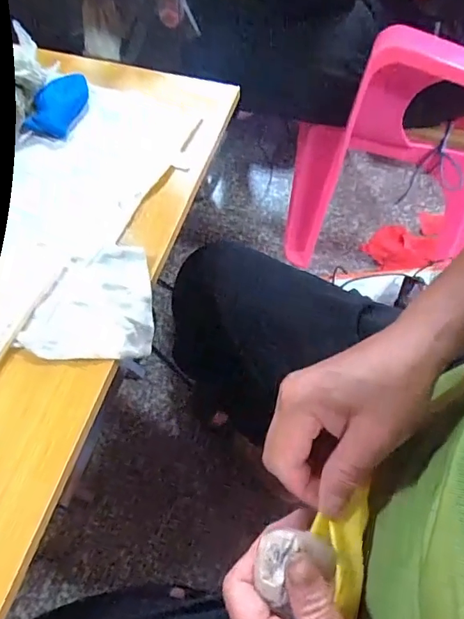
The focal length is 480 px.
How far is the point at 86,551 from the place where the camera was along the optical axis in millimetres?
760

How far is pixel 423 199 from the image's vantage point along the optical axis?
1.153 metres

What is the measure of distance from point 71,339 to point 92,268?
0.222ft

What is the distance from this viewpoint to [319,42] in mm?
933

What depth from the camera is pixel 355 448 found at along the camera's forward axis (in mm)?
256

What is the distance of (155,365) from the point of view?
92.1 cm

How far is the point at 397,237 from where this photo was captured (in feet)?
3.582

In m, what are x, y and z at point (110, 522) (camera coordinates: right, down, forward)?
(-0.200, 0.351, 0.794)

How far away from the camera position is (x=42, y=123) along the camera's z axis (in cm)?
50.9

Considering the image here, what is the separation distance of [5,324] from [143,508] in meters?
0.543

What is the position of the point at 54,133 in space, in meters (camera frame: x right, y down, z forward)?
(-0.188, -0.186, 0.510)

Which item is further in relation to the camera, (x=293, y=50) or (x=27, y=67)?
(x=293, y=50)

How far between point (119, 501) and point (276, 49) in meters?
0.945

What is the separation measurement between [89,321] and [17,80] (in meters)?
0.298

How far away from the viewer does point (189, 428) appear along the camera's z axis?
889mm

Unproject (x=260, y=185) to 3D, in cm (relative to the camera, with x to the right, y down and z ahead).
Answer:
(7.1, -30.9, 120.0)

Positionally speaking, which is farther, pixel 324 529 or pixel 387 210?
pixel 387 210

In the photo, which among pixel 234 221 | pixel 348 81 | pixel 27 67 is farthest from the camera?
pixel 234 221

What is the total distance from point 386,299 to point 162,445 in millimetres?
465

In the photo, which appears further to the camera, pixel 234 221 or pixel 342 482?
pixel 234 221

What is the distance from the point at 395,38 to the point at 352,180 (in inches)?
23.32

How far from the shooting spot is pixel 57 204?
0.464m

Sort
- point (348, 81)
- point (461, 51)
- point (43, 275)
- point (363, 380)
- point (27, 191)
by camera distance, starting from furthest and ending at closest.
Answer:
1. point (348, 81)
2. point (461, 51)
3. point (27, 191)
4. point (43, 275)
5. point (363, 380)
